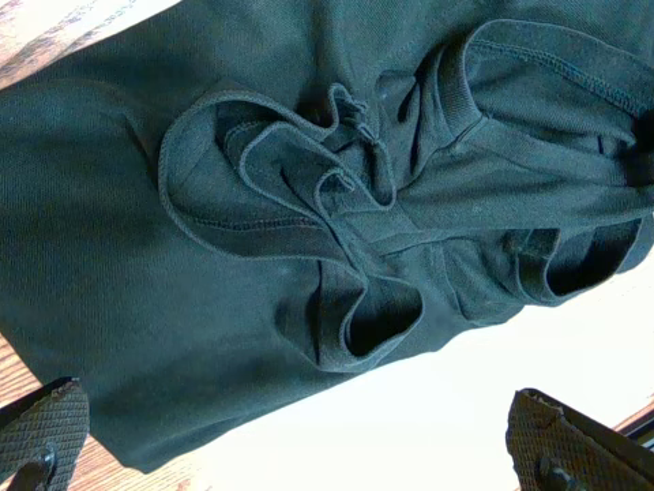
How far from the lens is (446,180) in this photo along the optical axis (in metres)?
0.223

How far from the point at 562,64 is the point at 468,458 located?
292 millimetres

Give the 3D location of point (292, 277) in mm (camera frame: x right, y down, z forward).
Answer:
(-19, 17, 235)

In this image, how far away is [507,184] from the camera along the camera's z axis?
0.733 ft

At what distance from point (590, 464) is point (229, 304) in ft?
0.595

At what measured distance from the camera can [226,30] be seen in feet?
0.631

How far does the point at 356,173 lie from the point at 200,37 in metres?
0.092

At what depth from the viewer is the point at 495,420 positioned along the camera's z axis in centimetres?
35.2

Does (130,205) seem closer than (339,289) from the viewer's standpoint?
Yes

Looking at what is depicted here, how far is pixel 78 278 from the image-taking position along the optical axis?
0.195m

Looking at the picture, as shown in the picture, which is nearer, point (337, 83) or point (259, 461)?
point (337, 83)

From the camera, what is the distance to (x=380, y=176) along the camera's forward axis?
0.212m

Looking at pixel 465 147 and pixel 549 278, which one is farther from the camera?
pixel 549 278

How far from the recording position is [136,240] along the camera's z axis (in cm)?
19.8

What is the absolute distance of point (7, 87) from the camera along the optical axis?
0.567 feet

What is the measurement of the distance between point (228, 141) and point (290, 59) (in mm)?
49

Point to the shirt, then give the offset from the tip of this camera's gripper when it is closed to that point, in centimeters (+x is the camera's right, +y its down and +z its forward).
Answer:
(273, 232), offset (-2.0, -4.0, 12.0)

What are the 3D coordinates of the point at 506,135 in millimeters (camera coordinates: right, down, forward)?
(87, -53, 220)
